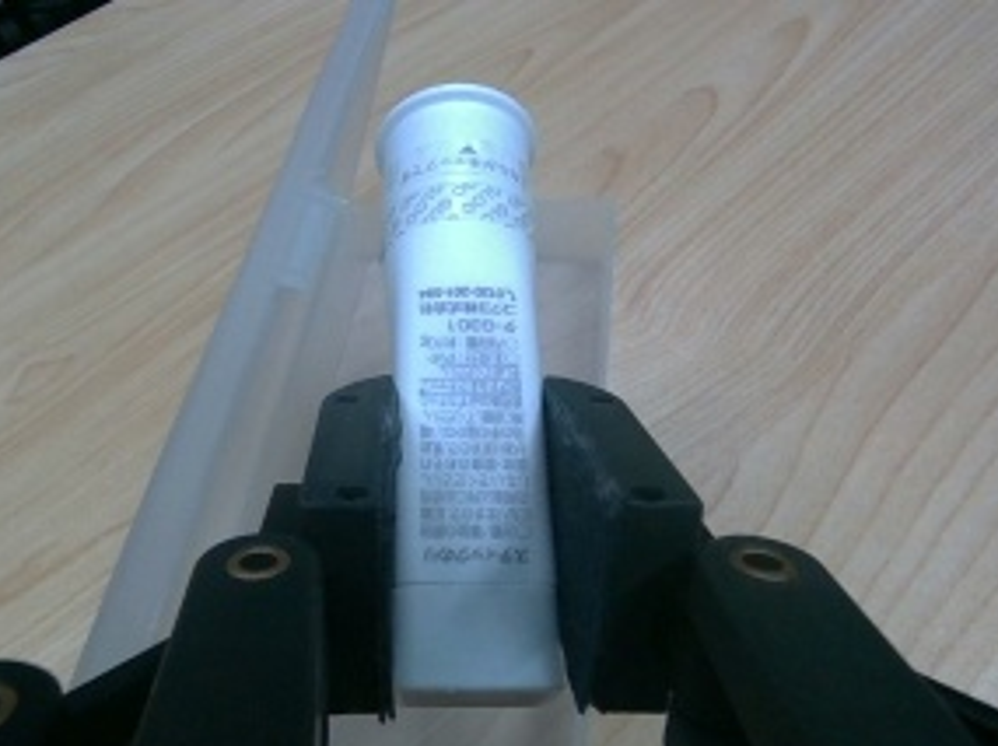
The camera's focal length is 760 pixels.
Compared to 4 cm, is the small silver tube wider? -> No.
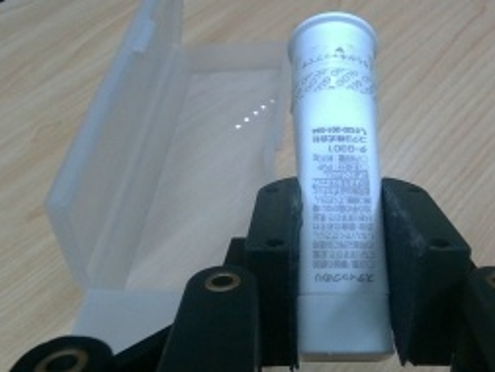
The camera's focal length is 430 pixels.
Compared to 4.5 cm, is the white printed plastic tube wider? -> No.
